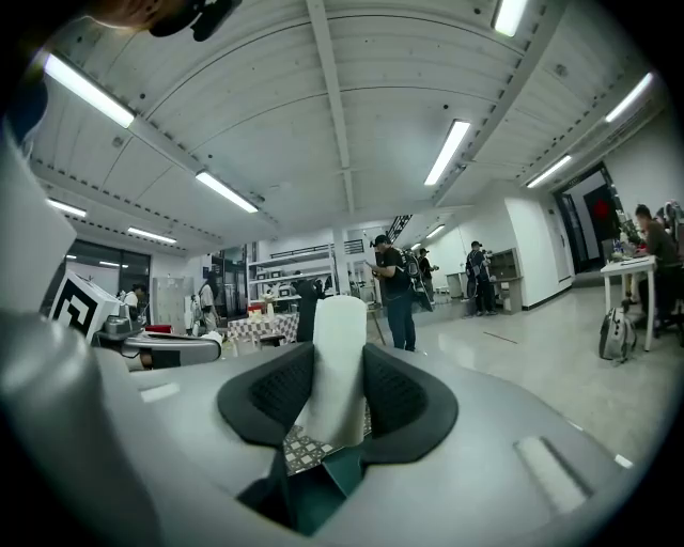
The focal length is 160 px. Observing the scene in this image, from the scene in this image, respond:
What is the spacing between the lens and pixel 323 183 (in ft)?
8.687

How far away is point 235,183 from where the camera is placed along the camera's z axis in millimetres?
2182

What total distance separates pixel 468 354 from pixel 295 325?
230.8 cm

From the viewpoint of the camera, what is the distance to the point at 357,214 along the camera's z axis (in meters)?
3.754

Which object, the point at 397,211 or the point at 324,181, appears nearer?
the point at 324,181

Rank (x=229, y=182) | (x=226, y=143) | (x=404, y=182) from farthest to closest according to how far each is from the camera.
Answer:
(x=404, y=182) > (x=229, y=182) > (x=226, y=143)

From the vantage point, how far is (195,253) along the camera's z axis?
4187 mm

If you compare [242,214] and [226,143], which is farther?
[242,214]

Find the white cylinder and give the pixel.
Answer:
(340,322)

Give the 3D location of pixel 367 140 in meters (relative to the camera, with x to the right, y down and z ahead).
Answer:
(0.346, -1.691, 1.809)

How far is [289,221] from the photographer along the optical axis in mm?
3916

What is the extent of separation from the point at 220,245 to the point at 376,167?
4.684 meters

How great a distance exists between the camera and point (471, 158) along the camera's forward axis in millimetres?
1802

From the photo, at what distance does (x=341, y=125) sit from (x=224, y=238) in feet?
14.491

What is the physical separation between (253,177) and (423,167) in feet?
9.292

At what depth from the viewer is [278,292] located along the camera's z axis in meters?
3.364

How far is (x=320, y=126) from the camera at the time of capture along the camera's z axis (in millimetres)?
1534

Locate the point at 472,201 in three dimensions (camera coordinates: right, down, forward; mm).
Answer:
(3306, -1658, 3215)
